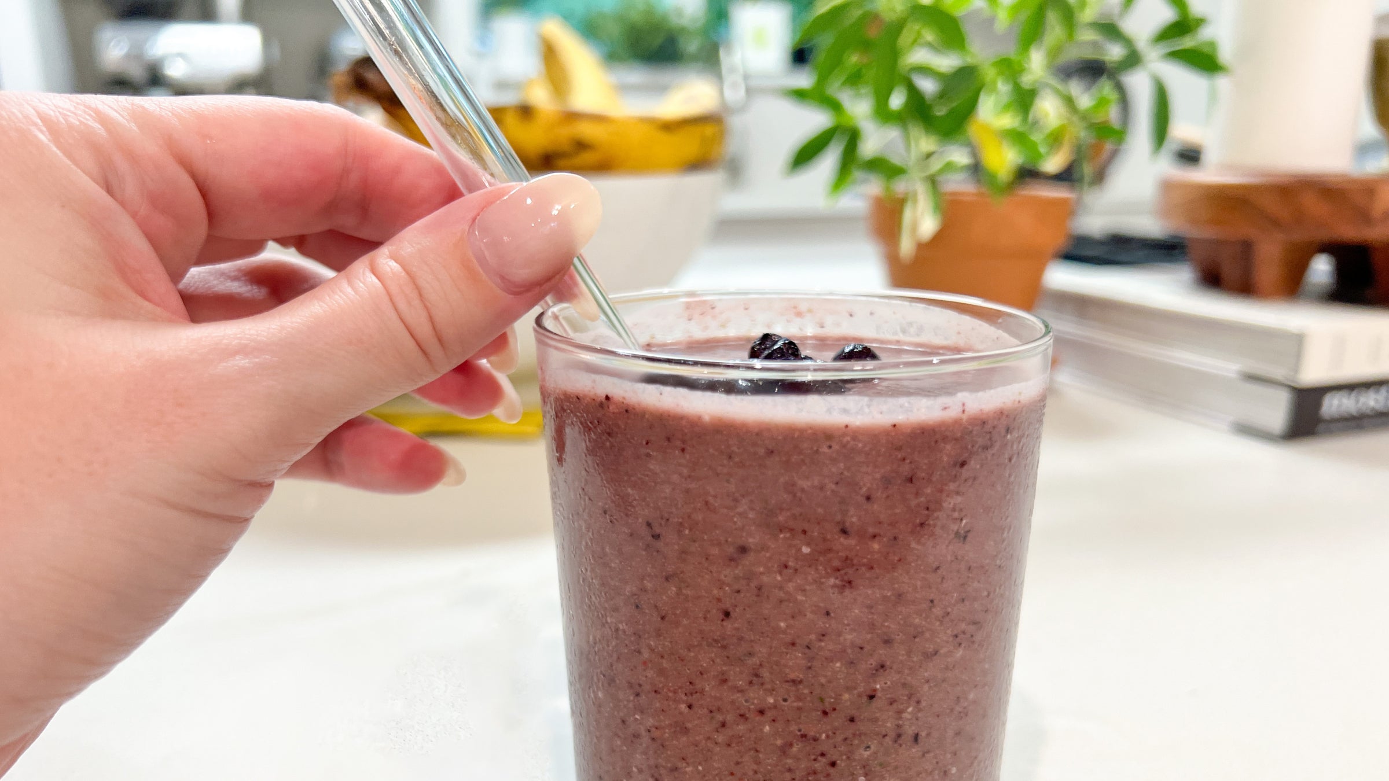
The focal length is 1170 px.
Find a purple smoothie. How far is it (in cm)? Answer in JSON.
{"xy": [788, 577], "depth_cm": 21.1}
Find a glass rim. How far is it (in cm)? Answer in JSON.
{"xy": [802, 367], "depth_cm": 20.2}
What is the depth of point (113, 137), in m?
0.256
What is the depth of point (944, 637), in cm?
22.0
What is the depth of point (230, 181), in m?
0.289
